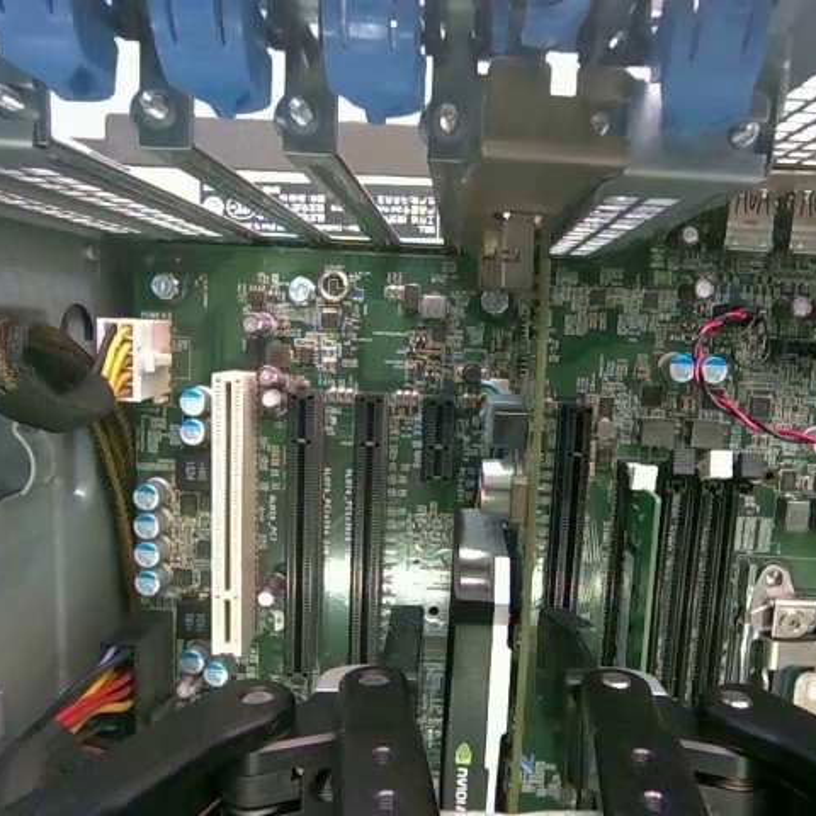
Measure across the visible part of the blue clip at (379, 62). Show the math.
Real size ≈ 1.2 cm
Opposite edges: (325, 62), (424, 62)
Size in the image = 424 - 325 = 99 px
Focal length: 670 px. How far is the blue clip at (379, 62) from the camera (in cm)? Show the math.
Depth = focal length · real size / size in the image = 670 · 1.2 / 99 = 8.1 cm
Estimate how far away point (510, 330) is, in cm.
20.4
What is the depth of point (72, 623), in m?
0.192
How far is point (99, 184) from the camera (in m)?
0.123
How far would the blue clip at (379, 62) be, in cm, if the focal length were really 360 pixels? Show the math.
Depth = focal length · real size / size in the image = 360 · 1.2 / 99 = 4.4 cm
